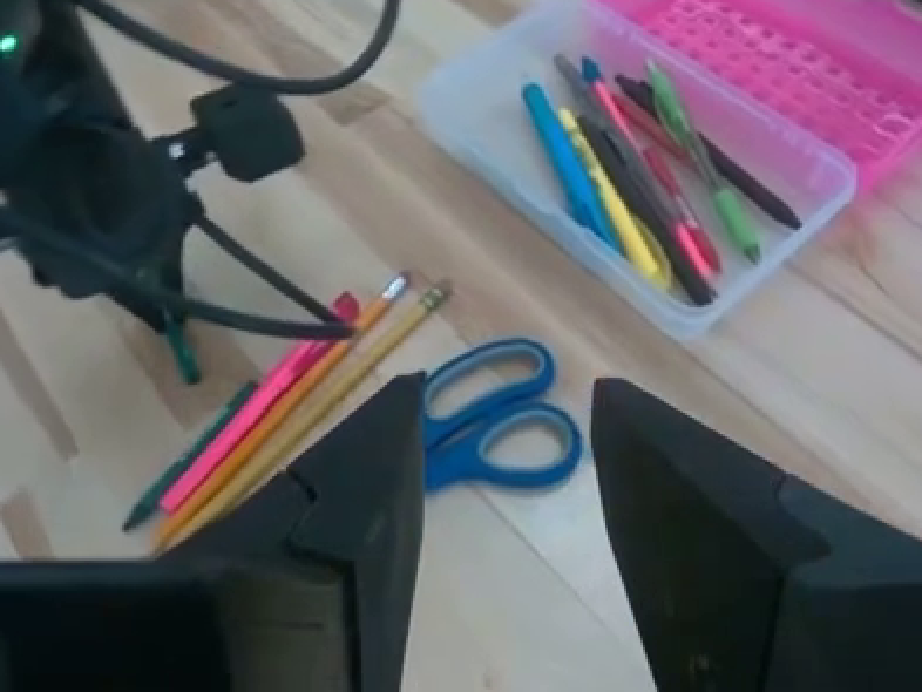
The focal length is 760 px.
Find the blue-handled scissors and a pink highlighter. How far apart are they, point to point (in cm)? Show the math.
Blue-handled scissors: at (461, 435), depth ~ 35.1 cm
Pink highlighter: at (308, 350), depth ~ 38.1 cm
Difference across the image ~ 8.3 cm
Depth difference = 38.1 - 35.1 = 3.0 cm
Distance = sqrt(difference across the image**2 + depth difference**2) = sqrt(8.3**2 + 3.0**2) = 8.8 cm
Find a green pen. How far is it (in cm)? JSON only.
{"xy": [667, 104], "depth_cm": 43.4}
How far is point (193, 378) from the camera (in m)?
0.382
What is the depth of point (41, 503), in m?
0.353
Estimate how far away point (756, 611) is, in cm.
6.3
